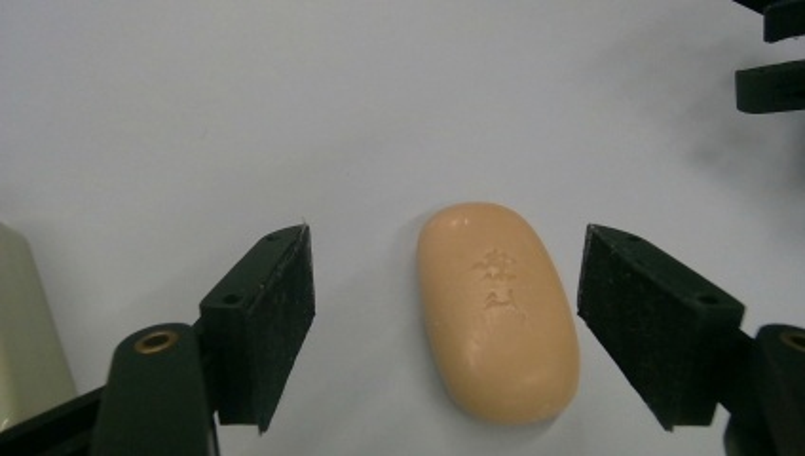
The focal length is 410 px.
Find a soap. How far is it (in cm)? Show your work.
Location: (496, 308)
Edge pixels: (469, 203), (523, 422)
Span in pixels = sqrt((523 - 469)^2 + (422 - 203)^2) = 226 px
Actual span: about 8.6 cm
Depth = focal length * actual span / span in pixels = 410 * 8.6 / 226 = 15.6 cm
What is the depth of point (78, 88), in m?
0.227
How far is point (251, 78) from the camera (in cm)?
24.2
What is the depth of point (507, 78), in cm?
26.2
